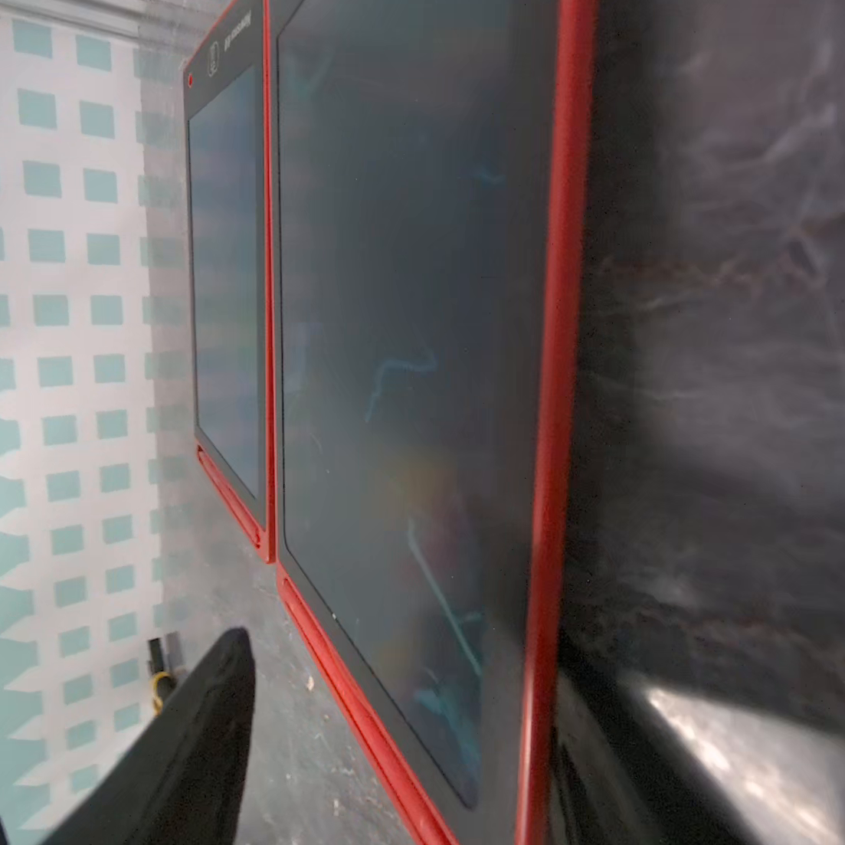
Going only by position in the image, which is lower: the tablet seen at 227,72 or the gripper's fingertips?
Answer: the gripper's fingertips
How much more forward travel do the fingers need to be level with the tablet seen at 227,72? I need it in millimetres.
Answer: 194 mm
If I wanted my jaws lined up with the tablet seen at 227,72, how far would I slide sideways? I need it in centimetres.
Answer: 7.6 cm to the left
